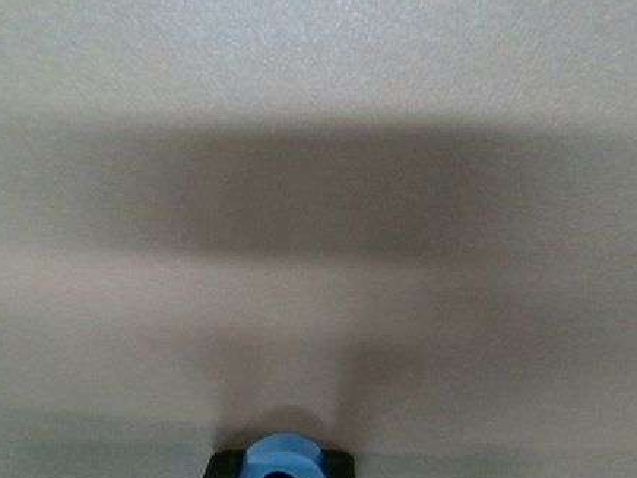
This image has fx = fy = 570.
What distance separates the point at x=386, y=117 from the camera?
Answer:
12.3 cm.
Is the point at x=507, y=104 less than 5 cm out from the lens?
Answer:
No.
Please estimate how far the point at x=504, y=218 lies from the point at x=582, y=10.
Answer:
4.5 cm.
